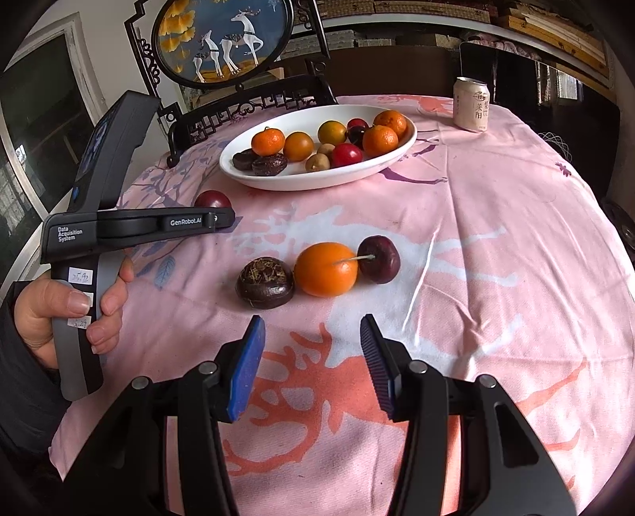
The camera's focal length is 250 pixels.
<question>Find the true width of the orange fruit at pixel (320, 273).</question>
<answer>4.0 centimetres</answer>
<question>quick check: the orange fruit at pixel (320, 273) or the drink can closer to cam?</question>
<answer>the orange fruit</answer>
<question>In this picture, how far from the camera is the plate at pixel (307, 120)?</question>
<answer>36.7 centimetres</answer>
